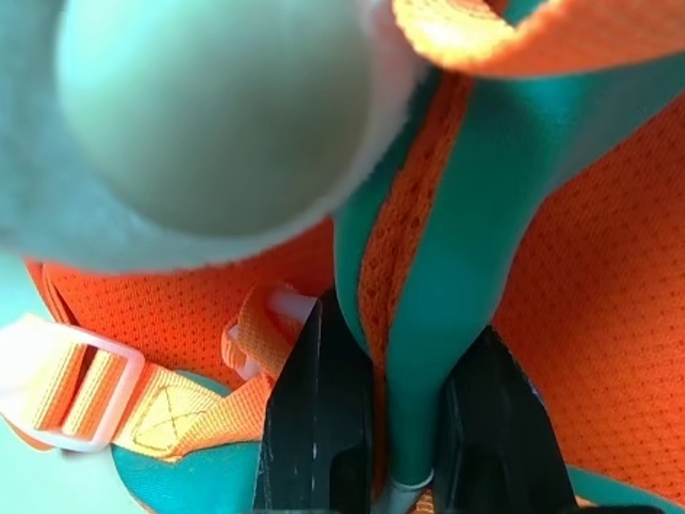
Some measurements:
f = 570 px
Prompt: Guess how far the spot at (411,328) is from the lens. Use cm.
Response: 8.2 cm

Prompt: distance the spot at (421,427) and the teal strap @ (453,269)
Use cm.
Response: 3.7 cm

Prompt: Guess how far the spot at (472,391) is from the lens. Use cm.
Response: 9.0 cm

